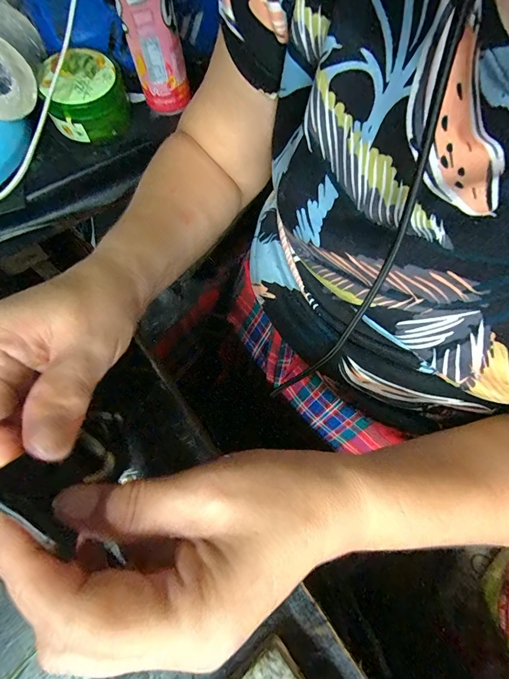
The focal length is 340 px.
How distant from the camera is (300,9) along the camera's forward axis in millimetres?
172

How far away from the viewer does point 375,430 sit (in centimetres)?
30.0

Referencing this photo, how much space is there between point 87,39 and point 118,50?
4.2cm

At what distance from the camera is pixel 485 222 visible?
17.0 centimetres

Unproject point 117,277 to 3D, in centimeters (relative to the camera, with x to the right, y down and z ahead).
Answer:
(-7.3, -3.3, 18.2)

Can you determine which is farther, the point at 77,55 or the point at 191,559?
the point at 77,55

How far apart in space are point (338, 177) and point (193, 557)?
207 millimetres

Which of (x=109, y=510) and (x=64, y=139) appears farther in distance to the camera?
(x=64, y=139)

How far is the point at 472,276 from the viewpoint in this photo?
18.4cm

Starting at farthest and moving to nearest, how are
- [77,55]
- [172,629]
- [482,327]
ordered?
1. [77,55]
2. [482,327]
3. [172,629]

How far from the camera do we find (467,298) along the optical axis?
18.9 centimetres

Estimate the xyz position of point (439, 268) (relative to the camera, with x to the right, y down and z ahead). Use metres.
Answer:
(0.106, -0.041, 0.193)

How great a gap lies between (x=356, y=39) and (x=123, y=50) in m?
0.45

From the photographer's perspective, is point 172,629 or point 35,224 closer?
point 172,629

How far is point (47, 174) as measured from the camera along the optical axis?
0.44 metres

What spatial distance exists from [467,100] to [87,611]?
0.793 ft

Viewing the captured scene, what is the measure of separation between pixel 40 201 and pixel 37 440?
43.2 cm

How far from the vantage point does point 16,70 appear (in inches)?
14.78

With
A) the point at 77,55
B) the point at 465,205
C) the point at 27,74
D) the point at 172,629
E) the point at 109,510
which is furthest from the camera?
the point at 77,55

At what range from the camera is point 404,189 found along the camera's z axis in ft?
0.61

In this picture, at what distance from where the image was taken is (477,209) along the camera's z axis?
0.528ft

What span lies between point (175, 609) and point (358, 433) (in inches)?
9.34

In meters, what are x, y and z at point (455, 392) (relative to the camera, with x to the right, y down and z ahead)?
(0.149, 0.039, 0.250)
